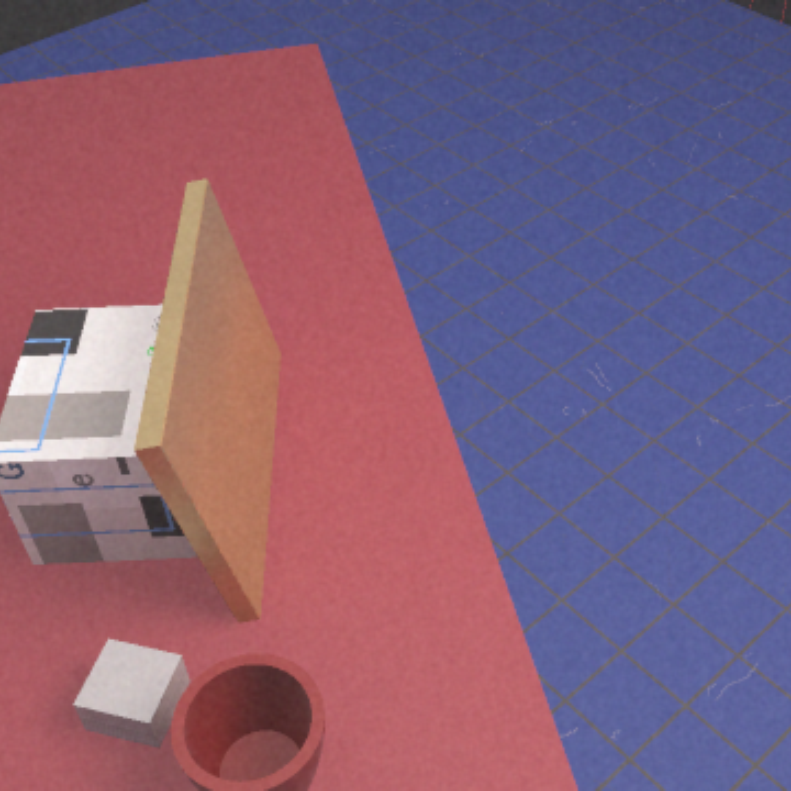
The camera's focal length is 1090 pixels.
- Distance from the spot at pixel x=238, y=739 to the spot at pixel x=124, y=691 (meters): 0.046 m
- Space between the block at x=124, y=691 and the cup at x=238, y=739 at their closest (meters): 0.019 m
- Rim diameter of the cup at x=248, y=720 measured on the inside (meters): 0.043 m
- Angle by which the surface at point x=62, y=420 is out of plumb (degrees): 90°
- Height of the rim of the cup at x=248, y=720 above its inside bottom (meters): 0.035 m
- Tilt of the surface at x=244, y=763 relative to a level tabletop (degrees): 0°
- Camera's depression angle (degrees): 45°
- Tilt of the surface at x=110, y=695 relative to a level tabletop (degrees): 0°
